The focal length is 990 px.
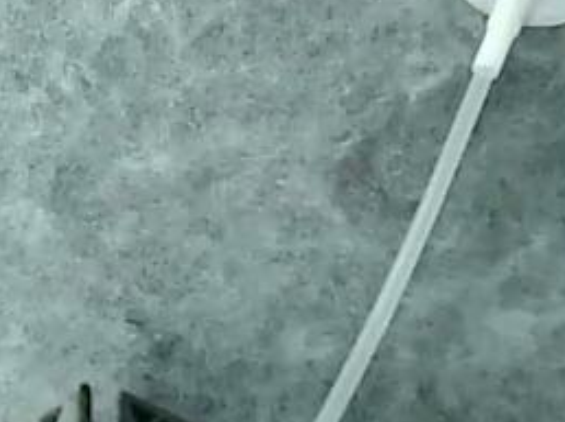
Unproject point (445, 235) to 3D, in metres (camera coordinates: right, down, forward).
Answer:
(0.024, 0.004, 0.150)

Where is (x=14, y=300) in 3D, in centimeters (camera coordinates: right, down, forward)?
(-4.0, 1.3, 14.5)

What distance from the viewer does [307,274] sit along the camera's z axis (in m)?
0.15

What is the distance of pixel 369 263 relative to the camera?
148mm

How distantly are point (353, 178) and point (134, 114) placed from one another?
35mm

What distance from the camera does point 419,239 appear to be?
0.490ft

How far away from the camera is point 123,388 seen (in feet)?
0.47

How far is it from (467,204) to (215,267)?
39 millimetres

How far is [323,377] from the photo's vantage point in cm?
14.3

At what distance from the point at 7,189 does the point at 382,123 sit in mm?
58

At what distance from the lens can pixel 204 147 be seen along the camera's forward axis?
15.3 centimetres

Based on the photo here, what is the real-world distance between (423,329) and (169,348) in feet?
0.12

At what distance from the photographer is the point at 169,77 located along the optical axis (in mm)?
156

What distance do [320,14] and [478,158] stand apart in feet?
0.11

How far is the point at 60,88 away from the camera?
155 mm

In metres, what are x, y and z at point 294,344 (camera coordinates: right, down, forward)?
(0.002, 0.020, 0.144)

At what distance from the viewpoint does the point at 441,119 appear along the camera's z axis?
15.5cm
